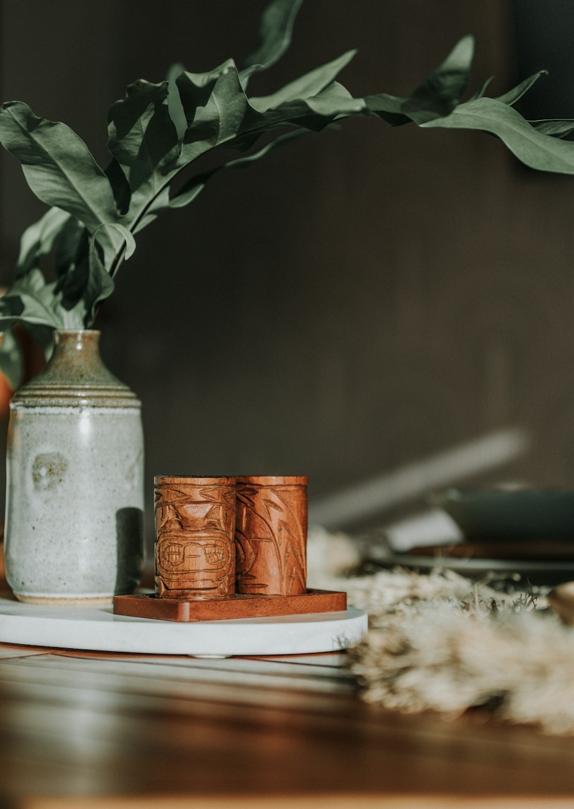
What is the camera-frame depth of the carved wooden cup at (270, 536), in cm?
74.4
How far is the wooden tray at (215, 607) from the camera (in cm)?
71.4
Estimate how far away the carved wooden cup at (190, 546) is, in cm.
71.1
